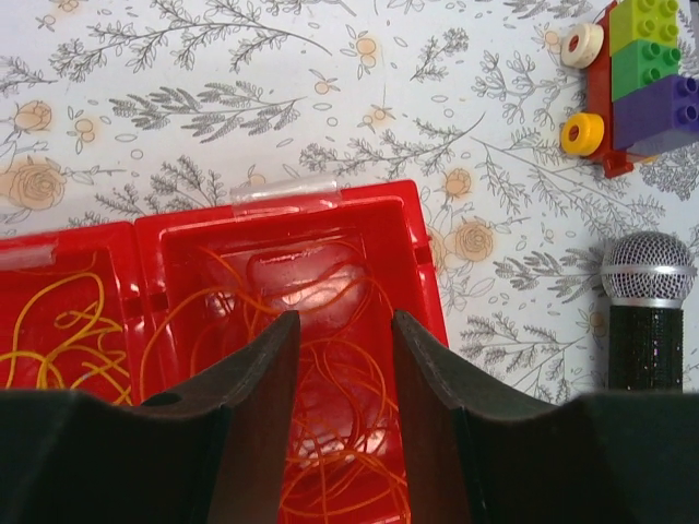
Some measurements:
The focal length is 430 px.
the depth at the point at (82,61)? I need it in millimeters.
Roughly 244 mm
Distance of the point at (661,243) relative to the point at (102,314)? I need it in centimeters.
Roughly 31.8 cm
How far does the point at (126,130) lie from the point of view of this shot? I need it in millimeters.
Roughly 245 mm
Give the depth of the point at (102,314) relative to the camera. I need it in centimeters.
Roughly 21.8 cm
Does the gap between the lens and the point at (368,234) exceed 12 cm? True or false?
True
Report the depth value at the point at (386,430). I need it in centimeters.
Roughly 25.6 cm
